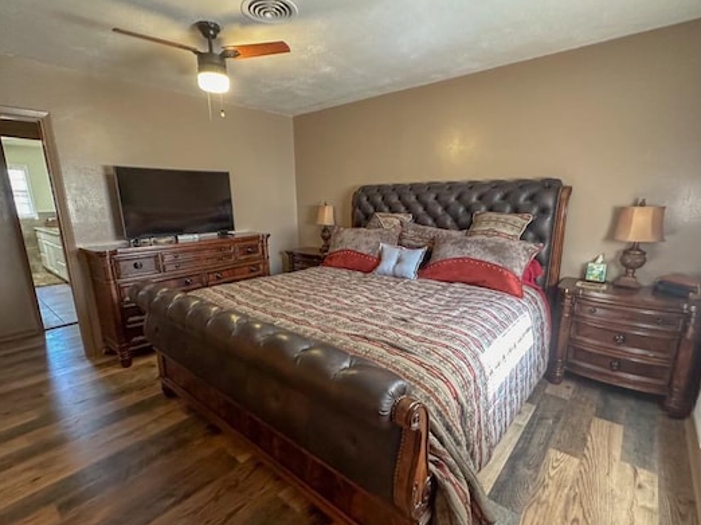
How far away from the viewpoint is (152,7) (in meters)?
2.05

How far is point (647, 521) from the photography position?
1482 mm

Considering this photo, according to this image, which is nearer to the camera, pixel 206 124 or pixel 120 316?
pixel 120 316

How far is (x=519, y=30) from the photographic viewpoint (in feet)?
7.87

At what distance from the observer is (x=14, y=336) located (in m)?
3.65

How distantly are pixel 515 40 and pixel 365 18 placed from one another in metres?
1.10

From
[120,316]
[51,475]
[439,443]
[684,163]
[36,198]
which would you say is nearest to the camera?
[439,443]

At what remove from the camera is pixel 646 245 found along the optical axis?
8.37 ft

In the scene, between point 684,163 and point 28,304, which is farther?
point 28,304

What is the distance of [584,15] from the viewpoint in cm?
222

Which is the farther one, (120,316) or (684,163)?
(120,316)

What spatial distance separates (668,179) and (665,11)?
0.99 metres

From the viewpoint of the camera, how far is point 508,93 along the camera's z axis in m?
3.02

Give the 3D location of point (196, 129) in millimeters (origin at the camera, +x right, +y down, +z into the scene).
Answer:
(-1612, -1377, 3764)

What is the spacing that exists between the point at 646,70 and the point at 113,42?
11.8ft

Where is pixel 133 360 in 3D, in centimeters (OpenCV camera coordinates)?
(-191, 87, 304)

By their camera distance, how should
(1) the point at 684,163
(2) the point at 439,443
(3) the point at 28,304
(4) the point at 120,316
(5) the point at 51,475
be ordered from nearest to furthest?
1. (2) the point at 439,443
2. (5) the point at 51,475
3. (1) the point at 684,163
4. (4) the point at 120,316
5. (3) the point at 28,304

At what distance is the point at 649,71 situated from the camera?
96.3 inches

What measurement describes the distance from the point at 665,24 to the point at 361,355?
285 cm

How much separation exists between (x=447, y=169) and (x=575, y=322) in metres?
1.74

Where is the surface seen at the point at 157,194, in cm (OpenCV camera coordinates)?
(-182, -63, 334)

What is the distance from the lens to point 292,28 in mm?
2345

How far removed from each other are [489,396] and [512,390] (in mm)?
399
